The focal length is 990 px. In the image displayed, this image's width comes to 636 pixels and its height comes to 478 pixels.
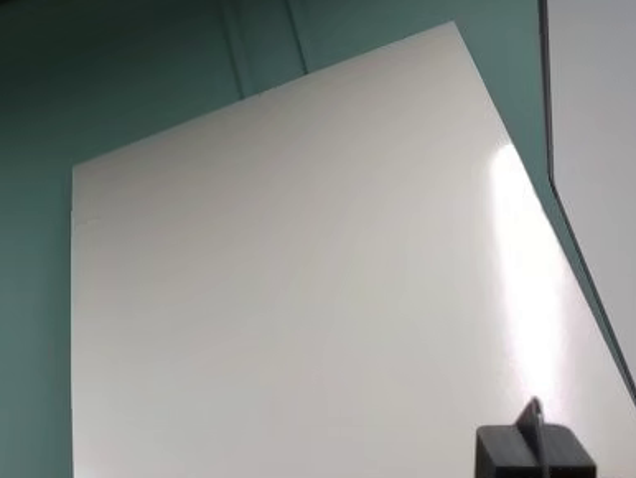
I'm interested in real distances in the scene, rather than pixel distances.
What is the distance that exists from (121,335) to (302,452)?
17.16 inches

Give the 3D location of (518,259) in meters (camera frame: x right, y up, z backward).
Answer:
(0.312, -0.033, -1.573)

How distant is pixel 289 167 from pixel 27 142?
673 mm

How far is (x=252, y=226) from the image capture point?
178.1 centimetres

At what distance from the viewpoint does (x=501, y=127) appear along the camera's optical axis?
5.745 ft

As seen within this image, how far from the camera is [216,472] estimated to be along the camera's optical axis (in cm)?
148.7

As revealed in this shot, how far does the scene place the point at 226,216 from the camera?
181.7cm

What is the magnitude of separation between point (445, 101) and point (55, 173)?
0.842 metres

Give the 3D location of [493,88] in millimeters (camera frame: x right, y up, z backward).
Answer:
(331, 284, -1925)

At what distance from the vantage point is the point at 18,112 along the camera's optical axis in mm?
2219

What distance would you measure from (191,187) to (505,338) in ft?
2.314

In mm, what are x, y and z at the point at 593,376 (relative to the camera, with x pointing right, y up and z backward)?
(386, -193, -1413)

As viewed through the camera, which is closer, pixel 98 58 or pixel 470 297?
pixel 470 297

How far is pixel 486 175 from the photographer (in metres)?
1.699

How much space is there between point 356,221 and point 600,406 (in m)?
0.531

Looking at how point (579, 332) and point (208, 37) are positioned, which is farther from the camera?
point (208, 37)

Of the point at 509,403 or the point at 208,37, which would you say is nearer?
the point at 509,403

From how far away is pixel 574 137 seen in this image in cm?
85.1

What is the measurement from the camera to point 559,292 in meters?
1.515

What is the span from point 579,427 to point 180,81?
45.93 inches

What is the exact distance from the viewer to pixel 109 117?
7.033ft
